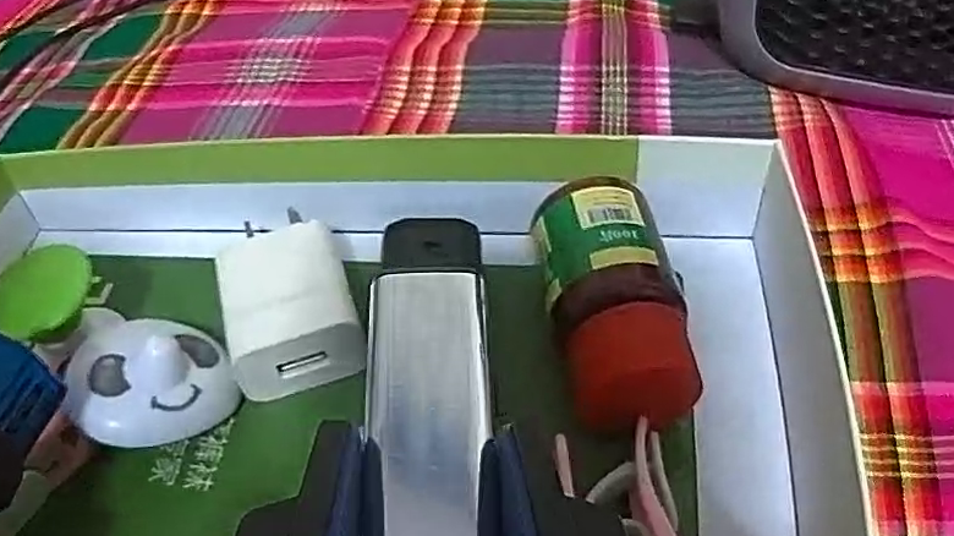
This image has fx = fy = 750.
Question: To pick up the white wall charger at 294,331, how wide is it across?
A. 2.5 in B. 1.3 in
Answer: B

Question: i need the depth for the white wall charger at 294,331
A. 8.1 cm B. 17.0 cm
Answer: B

